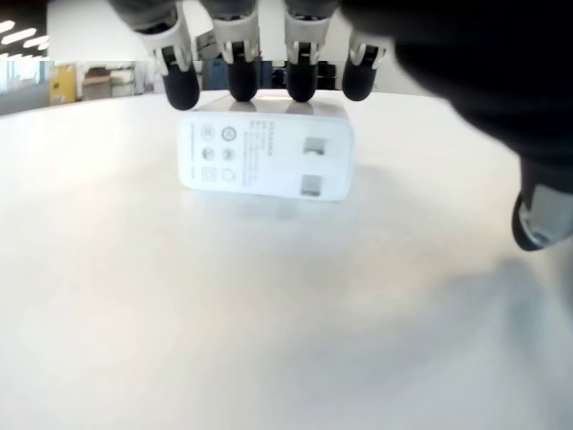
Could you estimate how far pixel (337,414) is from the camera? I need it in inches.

approximately 2.2 inches

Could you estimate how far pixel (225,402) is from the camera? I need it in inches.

approximately 2.3 inches

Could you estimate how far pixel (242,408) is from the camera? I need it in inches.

approximately 2.2 inches

